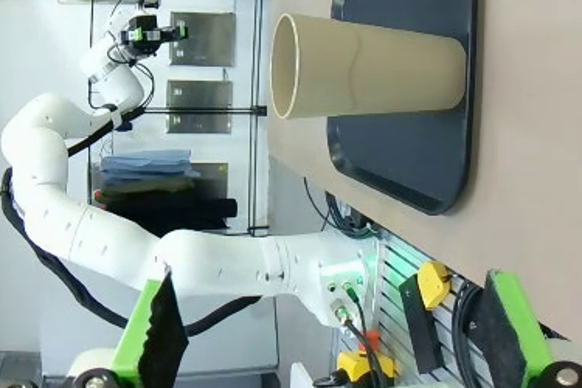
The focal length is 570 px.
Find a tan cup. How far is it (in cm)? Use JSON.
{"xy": [362, 69], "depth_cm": 43.7}
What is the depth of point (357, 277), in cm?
98.4
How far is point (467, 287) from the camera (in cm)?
70.2
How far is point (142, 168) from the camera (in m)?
4.05
